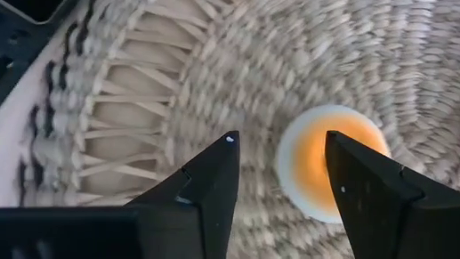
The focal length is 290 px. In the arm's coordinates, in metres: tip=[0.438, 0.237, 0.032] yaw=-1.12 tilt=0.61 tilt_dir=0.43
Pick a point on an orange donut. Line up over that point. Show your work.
Orange donut: at (309, 159)
Where the gripper would land: (286, 148)
Gap right in the image ≈ 0.009 m
Gap up in the image ≈ -0.004 m
Image right, in the arm's axes = (cos(yaw), sin(yaw)) = (cos(-1.12), sin(-1.12)) = (0.436, -0.900)
Image up, in the arm's axes = (-sin(yaw), cos(yaw)) = (0.900, 0.436)
Move = gap right · image right + gap up · image up = 0.009 · (0.436, -0.900) + (-0.004) · (0.900, 0.436) = (0.000, -0.010) m
Goal = tip + move = (0.438, 0.237) + (0.000, -0.010) = (0.438, 0.227) m
Distance to move = √(0.000² + (-0.010)²) = 0.010 m
Lined up before moving (within 0.02 m)? 0.010 < 0.02, so yes
